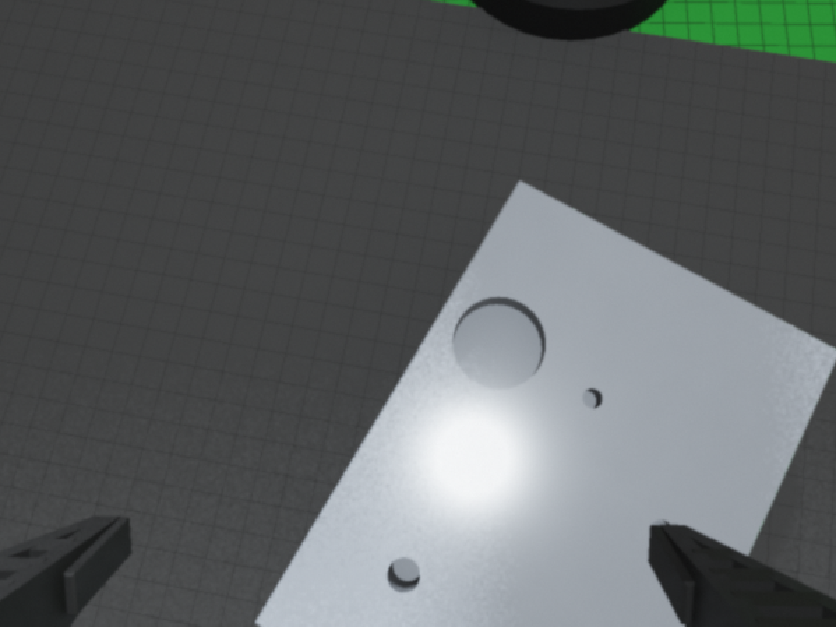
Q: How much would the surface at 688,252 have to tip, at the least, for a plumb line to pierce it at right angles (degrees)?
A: About 0 deg
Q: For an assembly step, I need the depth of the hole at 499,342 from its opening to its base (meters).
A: About 0.009 meters
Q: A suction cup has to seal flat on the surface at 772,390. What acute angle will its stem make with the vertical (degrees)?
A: About 0 deg
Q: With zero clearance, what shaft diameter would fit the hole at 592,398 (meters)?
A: About 0.005 meters
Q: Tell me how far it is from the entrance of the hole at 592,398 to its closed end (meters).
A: About 0.008 meters
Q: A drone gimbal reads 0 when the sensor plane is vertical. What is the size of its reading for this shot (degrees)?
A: About 78 deg
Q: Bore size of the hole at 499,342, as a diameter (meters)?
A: About 0.024 meters
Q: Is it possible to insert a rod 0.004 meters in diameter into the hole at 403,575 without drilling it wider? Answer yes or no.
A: Yes
